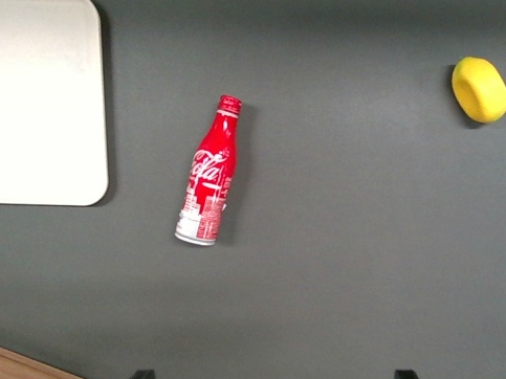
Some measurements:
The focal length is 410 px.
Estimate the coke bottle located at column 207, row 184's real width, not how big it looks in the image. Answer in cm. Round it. approx. 5 cm
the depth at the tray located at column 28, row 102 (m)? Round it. approx. 0.53 m
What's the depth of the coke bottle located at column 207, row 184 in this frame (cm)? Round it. approx. 50 cm
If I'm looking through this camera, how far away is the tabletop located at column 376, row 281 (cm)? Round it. approx. 57 cm
